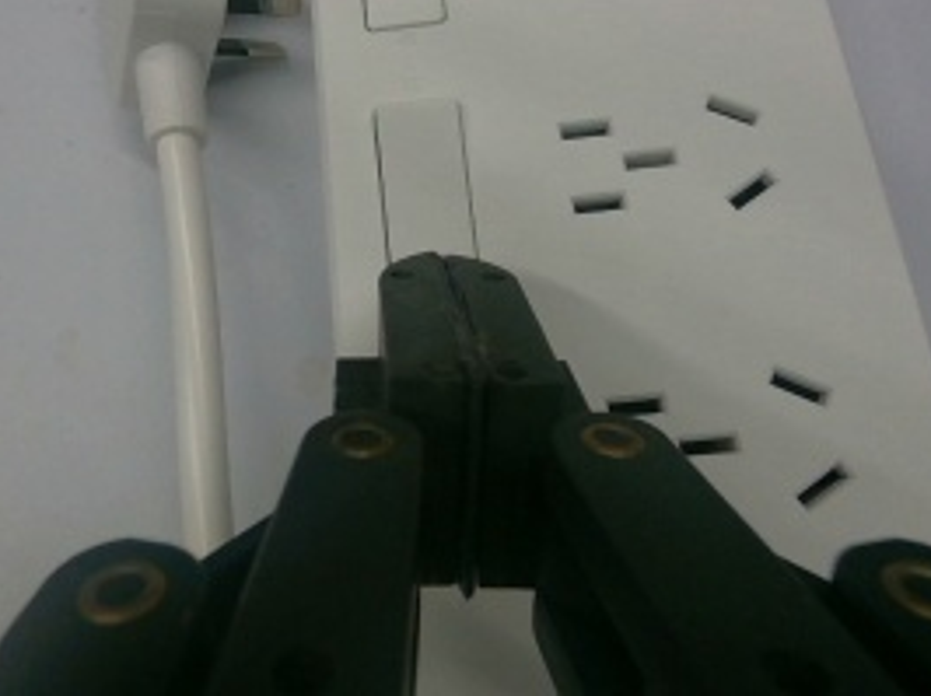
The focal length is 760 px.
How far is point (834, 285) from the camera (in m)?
0.110
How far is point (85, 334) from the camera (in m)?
0.145
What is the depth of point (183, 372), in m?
0.114
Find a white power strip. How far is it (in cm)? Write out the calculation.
Location: (593, 127)
Endpoints: (333, 232), (881, 193)
Size in the image = √((881 − 333)² + (232 − 193)²) = 549 px
True size ≈ 8.3 cm
Depth = focal length × true size ÷ size in the image = 760 × 8.3 ÷ 549 = 11.5 cm
